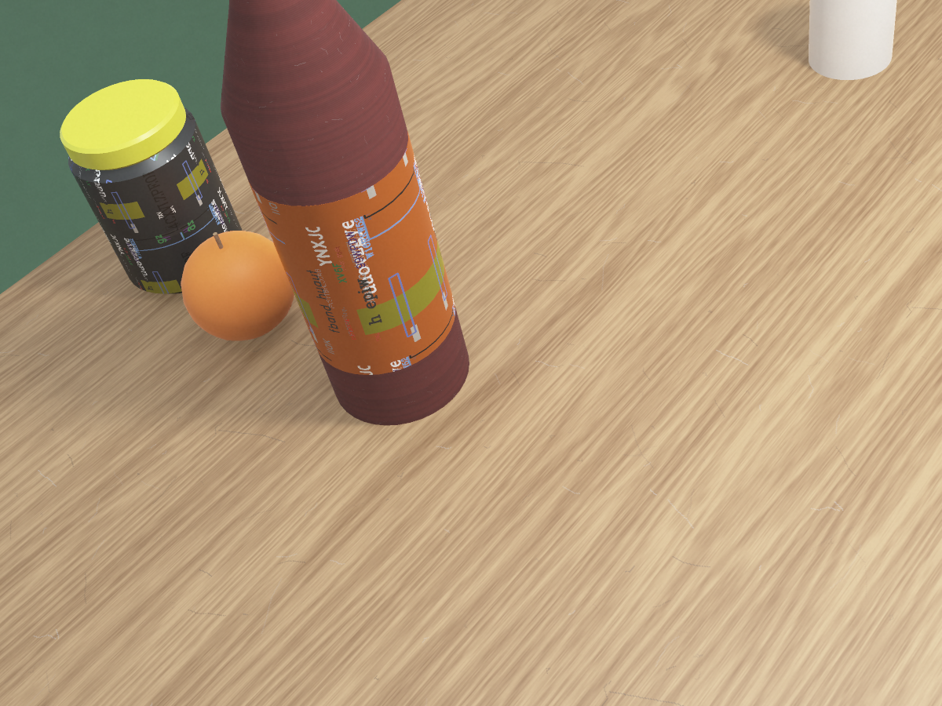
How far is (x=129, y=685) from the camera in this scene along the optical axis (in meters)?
0.527

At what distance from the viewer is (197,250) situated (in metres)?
0.651

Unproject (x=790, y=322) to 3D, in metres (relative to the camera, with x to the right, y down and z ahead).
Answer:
(0.168, -0.016, 0.605)

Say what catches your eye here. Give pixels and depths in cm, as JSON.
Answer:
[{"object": "jar", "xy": [147, 179], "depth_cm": 64.9}]

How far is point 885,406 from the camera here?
1.826 ft

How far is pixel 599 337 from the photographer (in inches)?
24.54

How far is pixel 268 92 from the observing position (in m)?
0.470

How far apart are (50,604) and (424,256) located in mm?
252

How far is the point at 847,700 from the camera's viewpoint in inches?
18.14

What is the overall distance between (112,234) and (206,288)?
0.297 feet

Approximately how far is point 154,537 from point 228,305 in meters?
0.132

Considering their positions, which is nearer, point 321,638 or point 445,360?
point 321,638

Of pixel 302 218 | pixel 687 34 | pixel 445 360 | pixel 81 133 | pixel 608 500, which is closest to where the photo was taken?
pixel 302 218

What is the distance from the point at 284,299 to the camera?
651mm

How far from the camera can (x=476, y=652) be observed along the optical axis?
0.506m

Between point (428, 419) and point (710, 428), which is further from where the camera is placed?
point (428, 419)

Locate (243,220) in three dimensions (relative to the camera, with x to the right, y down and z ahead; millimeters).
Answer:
(-149, -87, 756)

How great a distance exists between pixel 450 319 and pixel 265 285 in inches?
4.57
